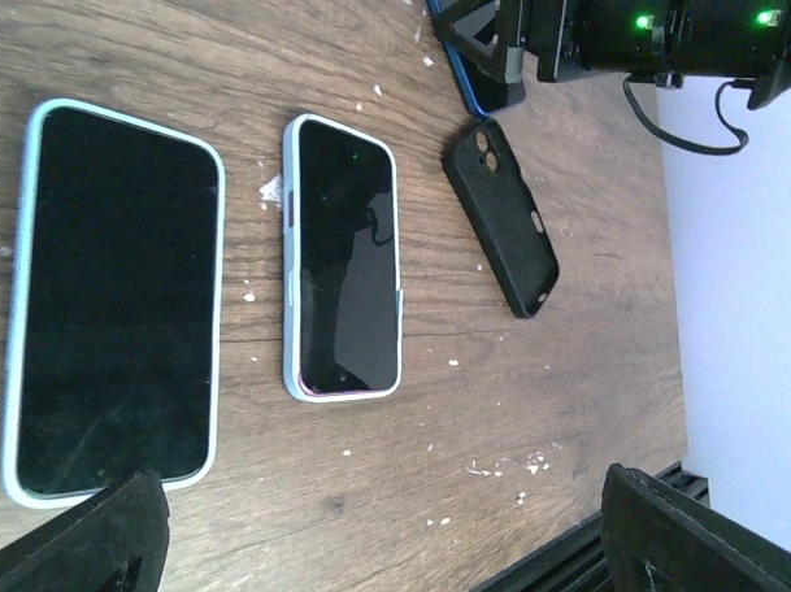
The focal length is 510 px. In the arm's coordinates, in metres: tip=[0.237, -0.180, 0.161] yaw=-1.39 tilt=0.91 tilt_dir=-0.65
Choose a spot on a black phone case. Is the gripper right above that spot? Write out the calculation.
Black phone case: pixel (498, 201)
Where the gripper would land: (136, 441)
Error right in the picture ≈ 0.259 m
Error up in the picture ≈ 0.160 m
Picture right, in the arm's axes = (cos(yaw), sin(yaw)) = (cos(-1.39), sin(-1.39)) = (0.180, -0.984)
Picture up, in the arm's axes = (-sin(yaw), cos(yaw)) = (0.984, 0.180)
Move = error right × picture right + error up × picture up = 0.259 × (0.180, -0.984) + 0.160 × (0.984, 0.180) = (0.204, -0.226) m
New position = tip + move = (0.237, -0.180) + (0.204, -0.226) = (0.441, -0.406) m
Length of the move = √(0.204² + (-0.226)²) = 0.304 m
Lined up (within 0.02 m)? 0.304 ≥ 0.02, so no
